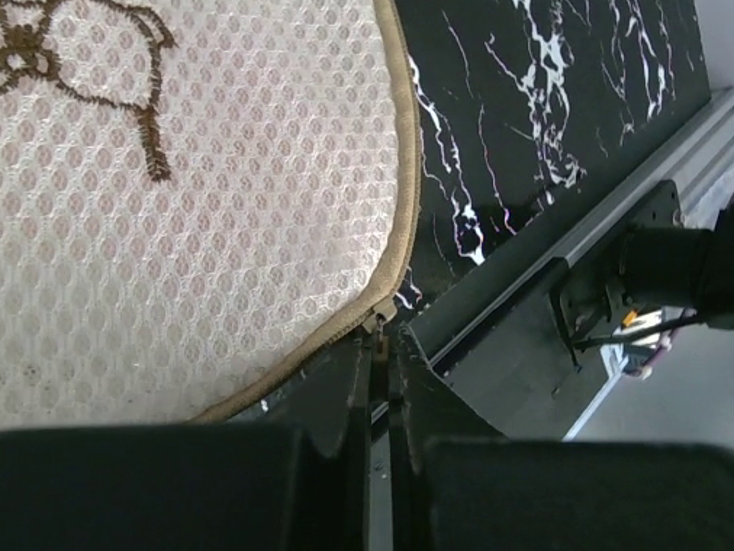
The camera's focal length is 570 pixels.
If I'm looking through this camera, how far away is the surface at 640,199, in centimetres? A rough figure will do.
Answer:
47cm
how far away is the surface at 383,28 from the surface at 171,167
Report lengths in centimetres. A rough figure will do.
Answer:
7cm
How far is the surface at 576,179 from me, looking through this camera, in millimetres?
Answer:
417mm
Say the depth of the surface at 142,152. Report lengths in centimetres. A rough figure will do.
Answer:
13cm
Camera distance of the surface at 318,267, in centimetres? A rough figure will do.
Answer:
14cm
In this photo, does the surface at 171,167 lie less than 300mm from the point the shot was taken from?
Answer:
Yes
